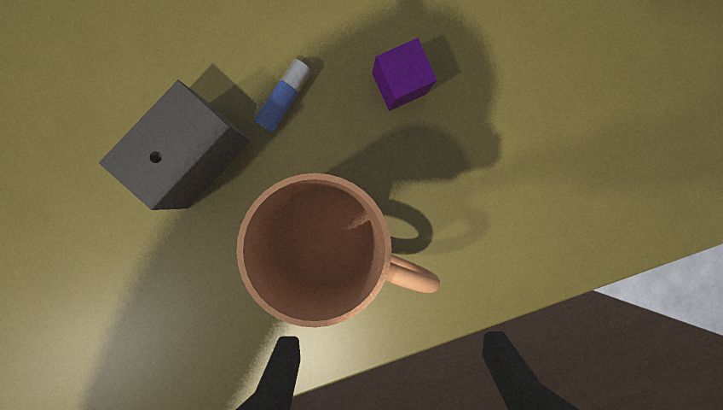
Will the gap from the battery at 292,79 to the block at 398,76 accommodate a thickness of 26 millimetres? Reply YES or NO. YES.
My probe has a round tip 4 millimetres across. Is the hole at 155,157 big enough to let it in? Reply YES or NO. YES.
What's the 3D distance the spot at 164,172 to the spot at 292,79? Approximately 98 millimetres.
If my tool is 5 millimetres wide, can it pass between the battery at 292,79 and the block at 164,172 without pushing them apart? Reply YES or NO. YES.
